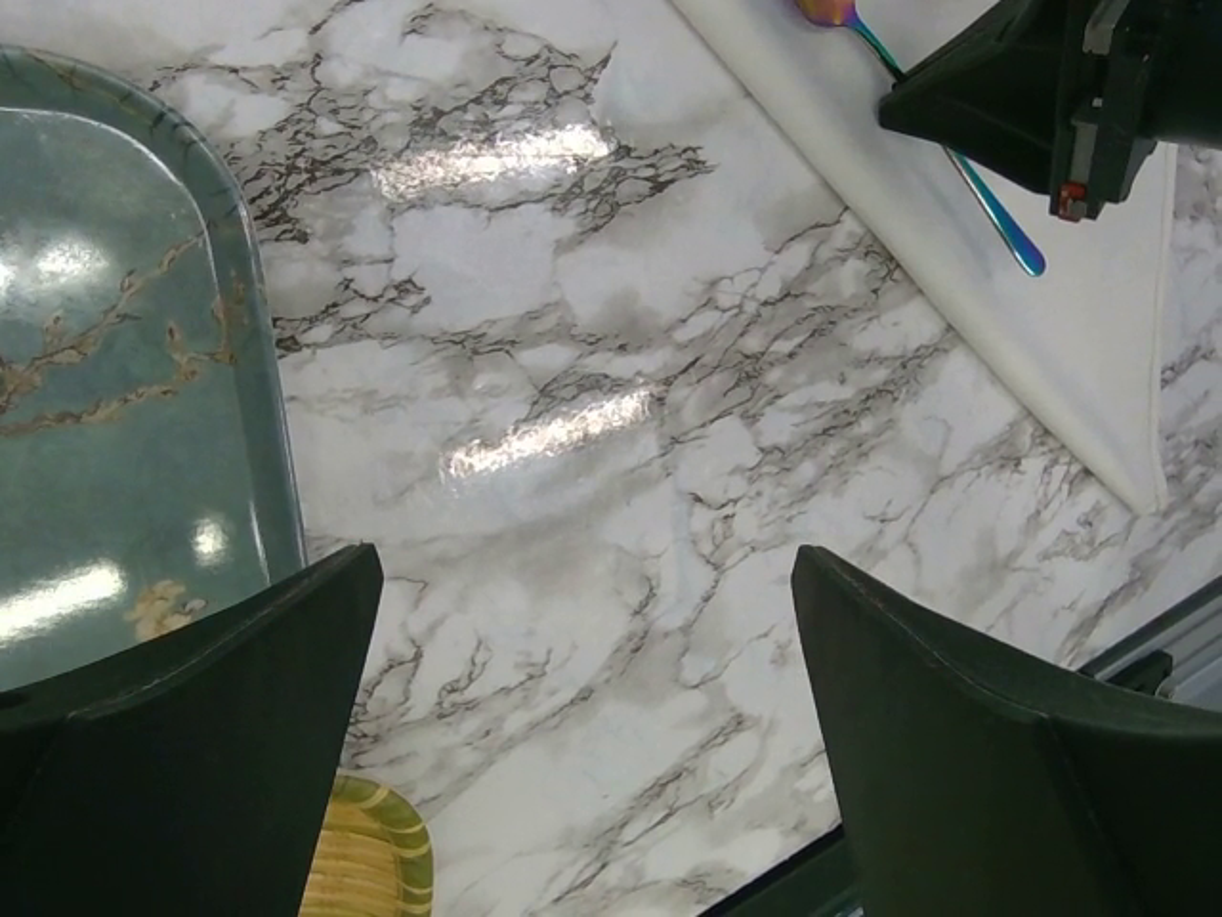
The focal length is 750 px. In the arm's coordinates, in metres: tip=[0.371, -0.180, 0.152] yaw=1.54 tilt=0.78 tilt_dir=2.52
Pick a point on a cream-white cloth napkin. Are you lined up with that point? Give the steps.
Cream-white cloth napkin: at (1066, 339)
Where the gripper would land if it went straight down: (415, 438)
Error right in the picture ≈ 0.367 m
Error up in the picture ≈ 0.018 m
Picture right, in the arm's axes = (cos(yaw), sin(yaw)) = (cos(1.54), sin(1.54)) = (0.031, 1.000)
Picture up, in the arm's axes = (-sin(yaw), cos(yaw)) = (-1.000, 0.031)
Move = error right × picture right + error up × picture up = 0.367 × (0.031, 1.000) + 0.018 × (-1.000, 0.031) = (-0.007, 0.368) m
New position = tip + move = (0.371, -0.180) + (-0.007, 0.368) = (0.364, 0.188) m
Distance to move = √((-0.007)² + 0.368²) = 0.368 m
Lined up (within 0.02 m)? 0.368 ≥ 0.02, so no
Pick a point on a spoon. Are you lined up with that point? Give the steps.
Spoon: at (1016, 239)
Where the gripper would land if it went straight down: (415, 438)
Error right in the picture ≈ 0.277 m
Error up in the picture ≈ 0.070 m
Picture right, in the arm's axes = (cos(yaw), sin(yaw)) = (cos(1.54), sin(1.54)) = (0.031, 1.000)
Picture up, in the arm's axes = (-sin(yaw), cos(yaw)) = (-1.000, 0.031)
Move = error right × picture right + error up × picture up = 0.277 × (0.031, 1.000) + 0.070 × (-1.000, 0.031) = (-0.061, 0.279) m
New position = tip + move = (0.371, -0.180) + (-0.061, 0.279) = (0.310, 0.099) m
Distance to move = √((-0.061)² + 0.279²) = 0.286 m
Lined up (within 0.02 m)? 0.286 ≥ 0.02, so no
